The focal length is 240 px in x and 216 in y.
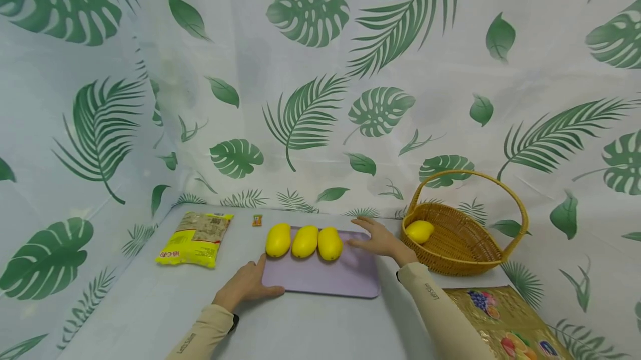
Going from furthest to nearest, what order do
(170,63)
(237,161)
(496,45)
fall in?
(237,161) > (170,63) > (496,45)

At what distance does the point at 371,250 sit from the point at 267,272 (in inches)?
10.69

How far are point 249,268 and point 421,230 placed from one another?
1.656 ft

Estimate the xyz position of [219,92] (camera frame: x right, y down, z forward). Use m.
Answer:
(-0.206, -0.222, 0.549)

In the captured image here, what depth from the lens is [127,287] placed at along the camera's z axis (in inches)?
21.94

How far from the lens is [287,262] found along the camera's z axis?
0.642 meters

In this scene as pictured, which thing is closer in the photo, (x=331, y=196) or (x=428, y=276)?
(x=428, y=276)

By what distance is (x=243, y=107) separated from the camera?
0.584 meters

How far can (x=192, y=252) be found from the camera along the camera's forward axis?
603mm

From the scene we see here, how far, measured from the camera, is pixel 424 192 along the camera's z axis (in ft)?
2.552

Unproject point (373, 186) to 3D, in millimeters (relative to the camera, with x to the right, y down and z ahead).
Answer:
(189, 21, 727)

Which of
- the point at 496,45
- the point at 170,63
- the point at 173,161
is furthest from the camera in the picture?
the point at 173,161

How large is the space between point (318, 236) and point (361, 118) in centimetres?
37.4

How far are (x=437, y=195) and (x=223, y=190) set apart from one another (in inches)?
26.87

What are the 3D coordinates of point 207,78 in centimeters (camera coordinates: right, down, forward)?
(-22.4, -24.7, 52.6)

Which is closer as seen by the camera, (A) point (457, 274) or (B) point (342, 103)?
(B) point (342, 103)

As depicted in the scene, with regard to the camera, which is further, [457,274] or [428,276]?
[457,274]

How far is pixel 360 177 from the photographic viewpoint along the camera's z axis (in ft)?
2.298

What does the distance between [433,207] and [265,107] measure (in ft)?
2.072

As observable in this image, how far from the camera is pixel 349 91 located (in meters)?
0.527

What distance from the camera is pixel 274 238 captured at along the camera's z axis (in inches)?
26.41

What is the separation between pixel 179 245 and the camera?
2.030ft

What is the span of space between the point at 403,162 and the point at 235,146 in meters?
0.463
